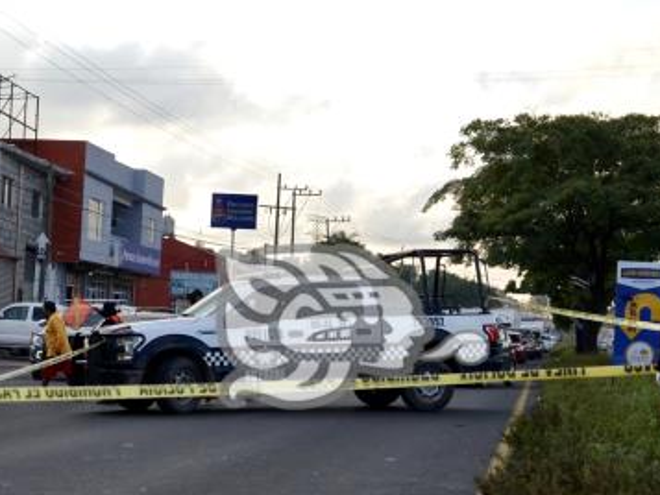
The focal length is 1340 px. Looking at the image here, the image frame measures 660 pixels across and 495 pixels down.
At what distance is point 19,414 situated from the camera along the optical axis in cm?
1731

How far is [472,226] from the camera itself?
50617 millimetres

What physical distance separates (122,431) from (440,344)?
6.15 metres

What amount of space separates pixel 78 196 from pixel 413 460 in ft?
148

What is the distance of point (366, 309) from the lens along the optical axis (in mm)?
17789

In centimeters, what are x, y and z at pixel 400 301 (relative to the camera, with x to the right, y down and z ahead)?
(96, 75, 1832)

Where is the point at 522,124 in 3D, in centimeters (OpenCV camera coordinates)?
(712, -453, 4978)

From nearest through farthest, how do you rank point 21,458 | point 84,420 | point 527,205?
1. point 21,458
2. point 84,420
3. point 527,205

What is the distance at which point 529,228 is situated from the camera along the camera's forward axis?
4717cm

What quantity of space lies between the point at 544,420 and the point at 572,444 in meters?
2.67

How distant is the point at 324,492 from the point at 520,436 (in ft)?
7.23

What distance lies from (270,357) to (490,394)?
23.0 feet

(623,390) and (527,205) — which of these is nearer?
(623,390)

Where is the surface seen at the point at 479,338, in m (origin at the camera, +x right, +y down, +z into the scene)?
(2.20, 1.35, 19.63)

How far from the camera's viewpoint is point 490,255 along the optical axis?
161 ft

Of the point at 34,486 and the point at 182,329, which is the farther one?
the point at 182,329

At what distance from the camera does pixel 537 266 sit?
48.6 m

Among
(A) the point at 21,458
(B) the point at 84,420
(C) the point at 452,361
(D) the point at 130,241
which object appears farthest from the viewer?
(D) the point at 130,241

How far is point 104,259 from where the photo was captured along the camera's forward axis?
191 feet

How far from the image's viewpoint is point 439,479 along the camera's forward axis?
35.5 feet

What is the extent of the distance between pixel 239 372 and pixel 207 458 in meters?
6.18

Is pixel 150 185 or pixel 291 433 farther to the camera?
pixel 150 185

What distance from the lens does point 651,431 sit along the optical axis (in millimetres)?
10866
